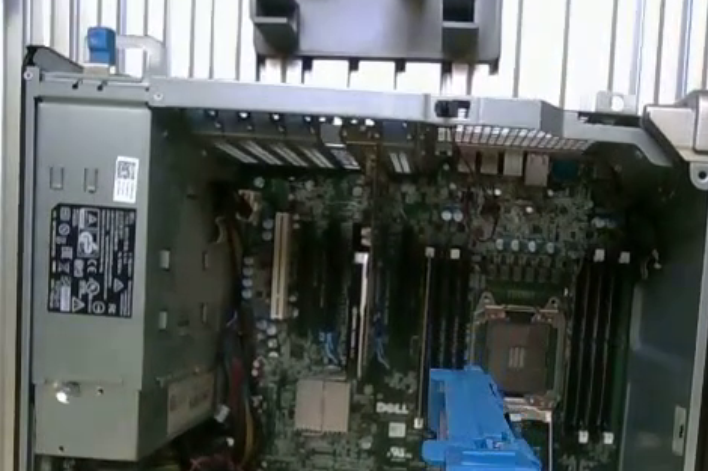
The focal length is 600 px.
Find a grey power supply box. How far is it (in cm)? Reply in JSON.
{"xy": [131, 250], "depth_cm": 35.0}
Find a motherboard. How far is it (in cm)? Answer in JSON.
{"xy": [488, 274], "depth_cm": 49.8}
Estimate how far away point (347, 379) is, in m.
0.504
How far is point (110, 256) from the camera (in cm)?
35.0
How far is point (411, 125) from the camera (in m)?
0.353
